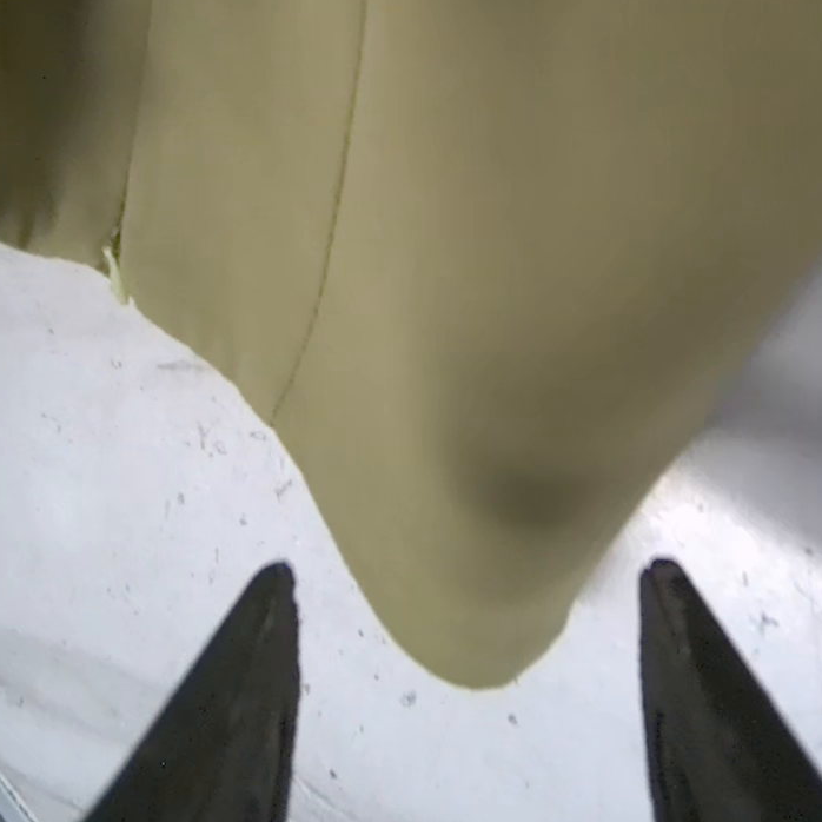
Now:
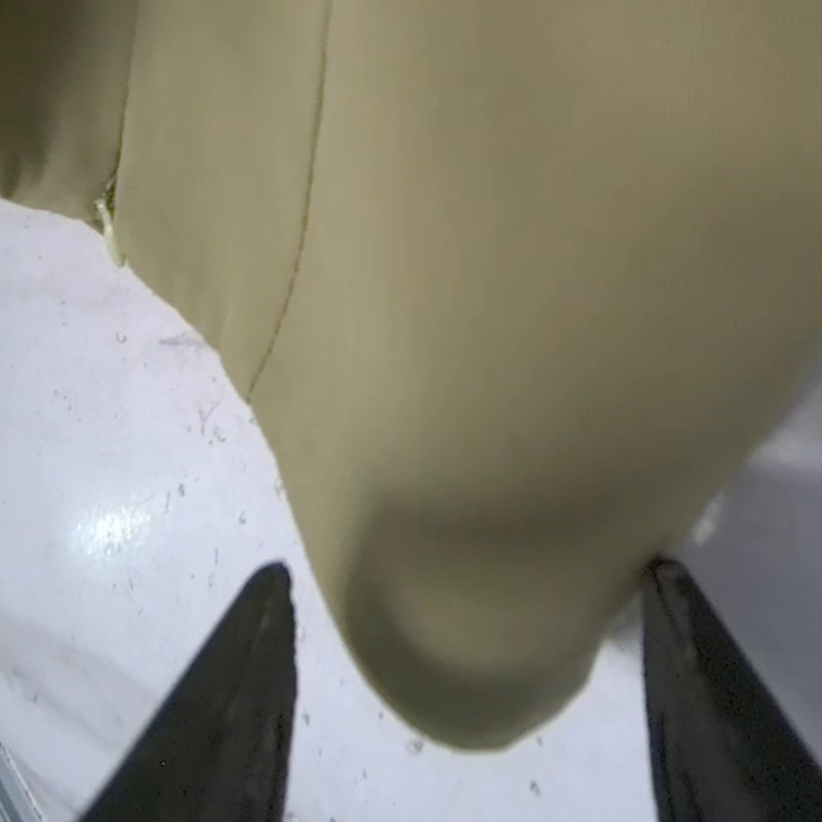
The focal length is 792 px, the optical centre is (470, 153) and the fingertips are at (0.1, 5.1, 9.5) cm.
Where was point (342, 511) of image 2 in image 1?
[367, 504]
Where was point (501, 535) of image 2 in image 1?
[493, 521]
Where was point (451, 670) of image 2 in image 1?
[453, 629]
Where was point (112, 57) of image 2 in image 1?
[119, 123]
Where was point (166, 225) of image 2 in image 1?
[177, 272]
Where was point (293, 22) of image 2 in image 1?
[316, 115]
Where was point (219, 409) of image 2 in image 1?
[220, 425]
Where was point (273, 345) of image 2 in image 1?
[295, 375]
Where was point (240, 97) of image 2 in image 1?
[259, 169]
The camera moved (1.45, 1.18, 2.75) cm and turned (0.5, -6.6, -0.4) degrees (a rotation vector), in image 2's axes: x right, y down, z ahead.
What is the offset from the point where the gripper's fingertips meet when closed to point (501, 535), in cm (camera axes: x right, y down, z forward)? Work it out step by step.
Match in image 1: (493, 521)
Lens distortion: small
Corrected for the turn = (493, 521) rotated by (-0.5, 6.6, 0.4) degrees = (583, 534)
Shift in x = 583 - 501 = 82 px
Pixels from centre = 583 - 470 = 113 px
Depth = (focal length · move right - pixels from centre · move ahead) / shift = (792 · 1.45 - 113 · 2.75) / 82 = (1148.4 - 310.75) / 82 = 837.65 / 82 = 10.2 cm
Right of the camera ≈ 0.4 cm
Down from the camera ≈ 4.6 cm
Offset = (right, down, depth) - fingertips = (0.4, 4.6, 10.2) - (0.1, 5.1, 9.5) = (0.3, -0.5, 0.7) cm
Would the fingertips close on that exact spot? maybe
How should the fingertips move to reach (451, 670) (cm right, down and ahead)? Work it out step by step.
Match in image 1: (453, 629)
Lens distortion: small
Corrected for the turn = (453, 629) rotated by (-0.5, 6.6, 0.4) degrees = (541, 641)
Shift in x = 541 - 451 = 90 px
Pixels from centre = 541 - 470 = 71 px
Depth = (focal length · move right - pixels from centre · move ahead) / shift = (792 · 1.45 - 71 · 2.75) / 90 = (1148.4 - 195.25) / 90 = 953.15 / 90 = 10.6 cm
Right of the camera ≈ -0.2 cm
Down from the camera ≈ 6.5 cm
Offset = (right, down, depth) - fingertips = (-0.2, 6.5, 10.6) - (0.1, 5.1, 9.5) = (-0.3, 1.4, 1.1) cm
Would the fingertips close on that exact spot? maybe
